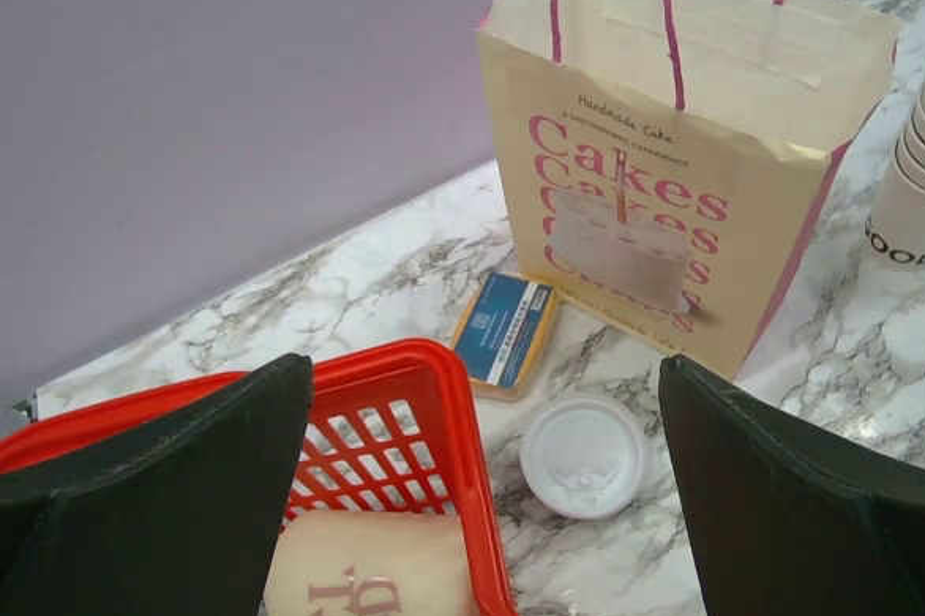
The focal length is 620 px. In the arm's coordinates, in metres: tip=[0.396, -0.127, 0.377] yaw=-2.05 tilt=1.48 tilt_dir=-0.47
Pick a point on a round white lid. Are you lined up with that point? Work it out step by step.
Round white lid: pixel (584, 454)
Spot straight below the gripper: (567, 597)
Offset right in the picture: about 0.020 m
Offset up in the picture: about 0.090 m
Picture right, in the arm's axes = (cos(yaw), sin(yaw)) = (cos(-2.05), sin(-2.05)) = (-0.461, -0.887)
Picture up, in the arm's axes = (-sin(yaw), cos(yaw)) = (0.887, -0.461)
Move = offset right * picture right + offset up * picture up = 0.020 * (-0.461, -0.887) + 0.090 * (0.887, -0.461) = (0.071, -0.059) m
Goal = tip + move = (0.396, -0.127) + (0.071, -0.059) = (0.467, -0.186) m
Distance to move = sqrt(0.071^2 + (-0.059)^2) = 0.092 m
Lined up (within 0.02 m)? 0.092 >= 0.02, so no
